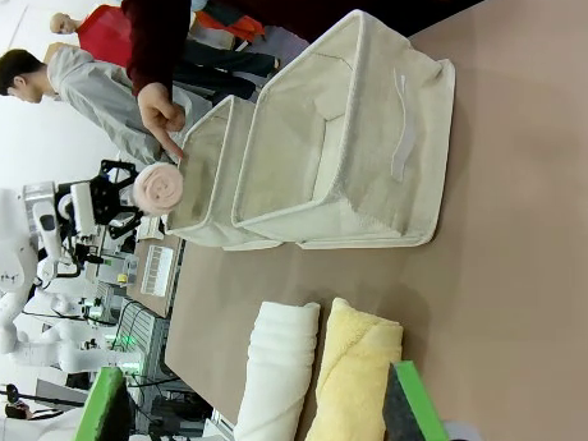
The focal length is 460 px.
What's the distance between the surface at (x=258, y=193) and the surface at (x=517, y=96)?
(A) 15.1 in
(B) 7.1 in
A
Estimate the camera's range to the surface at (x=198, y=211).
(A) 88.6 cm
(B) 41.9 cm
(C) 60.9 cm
A
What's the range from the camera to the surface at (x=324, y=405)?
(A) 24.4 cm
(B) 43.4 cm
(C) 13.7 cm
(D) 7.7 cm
B
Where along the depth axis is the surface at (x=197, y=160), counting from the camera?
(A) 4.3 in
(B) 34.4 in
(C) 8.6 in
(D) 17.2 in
B
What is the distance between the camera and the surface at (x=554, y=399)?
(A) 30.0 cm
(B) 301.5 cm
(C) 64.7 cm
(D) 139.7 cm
A
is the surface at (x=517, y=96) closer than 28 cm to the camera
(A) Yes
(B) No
B
